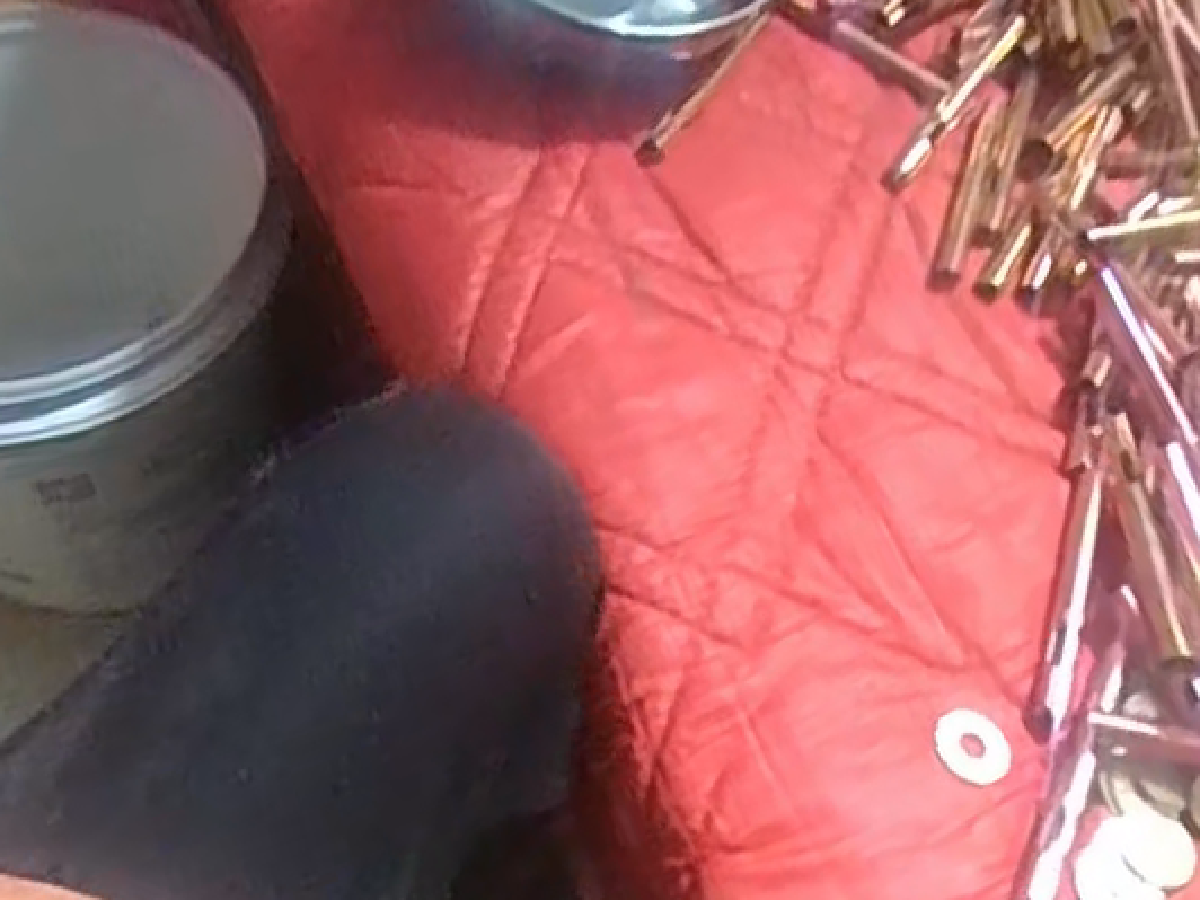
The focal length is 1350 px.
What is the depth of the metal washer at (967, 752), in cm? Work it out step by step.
Endpoints: (972, 709), (972, 786)
Physical size ≈ 2.2 cm
Size in the image = 786 - 709 = 77 px
Distance = focal length · physical size / size in the image = 1350 · 2.2 / 77 = 38.6 cm
